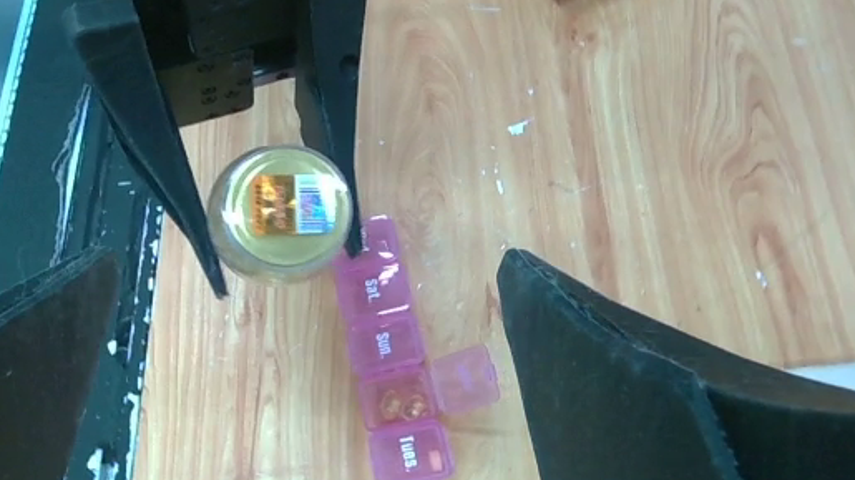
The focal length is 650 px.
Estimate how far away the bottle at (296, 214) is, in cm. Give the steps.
Real size ~ 4.5 cm
Endpoints: (208, 214), (351, 214)
Size in pixels = 351 - 208 = 143 px
Distance from the camera = focal length * real size / size in pixels = 650 * 4.5 / 143 = 20.5 cm
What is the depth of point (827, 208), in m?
0.371
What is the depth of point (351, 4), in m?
0.218
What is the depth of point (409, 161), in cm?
40.8
